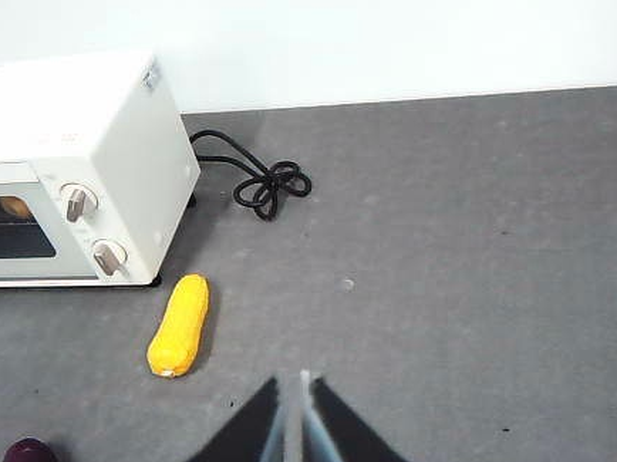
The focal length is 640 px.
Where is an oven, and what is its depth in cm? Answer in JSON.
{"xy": [20, 128], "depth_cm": 63.5}
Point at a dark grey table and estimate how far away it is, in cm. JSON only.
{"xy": [516, 243], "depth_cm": 68.7}
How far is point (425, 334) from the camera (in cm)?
62.6
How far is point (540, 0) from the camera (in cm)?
79.7
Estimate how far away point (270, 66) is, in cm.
93.0
